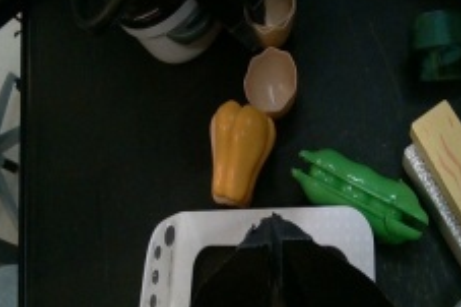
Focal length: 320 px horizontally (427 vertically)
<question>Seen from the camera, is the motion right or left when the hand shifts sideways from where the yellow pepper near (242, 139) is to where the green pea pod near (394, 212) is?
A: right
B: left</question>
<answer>A</answer>
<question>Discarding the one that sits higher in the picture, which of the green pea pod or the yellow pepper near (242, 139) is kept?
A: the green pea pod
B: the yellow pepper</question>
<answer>A</answer>
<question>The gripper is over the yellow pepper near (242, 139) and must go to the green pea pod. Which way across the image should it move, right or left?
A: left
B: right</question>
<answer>B</answer>
